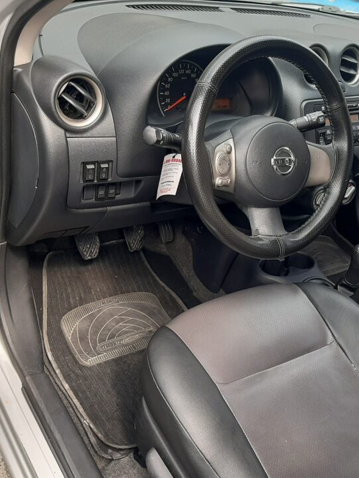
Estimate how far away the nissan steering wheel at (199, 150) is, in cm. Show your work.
Endpoints: (267, 36), (267, 259)
True span ≈ 39.4 cm
Apparent span = 259 − 36 = 223 px
Focal length ≈ 530 px
Distance from the camera = focal length × true span / apparent span = 530 × 39.4 / 223 = 93.6 cm
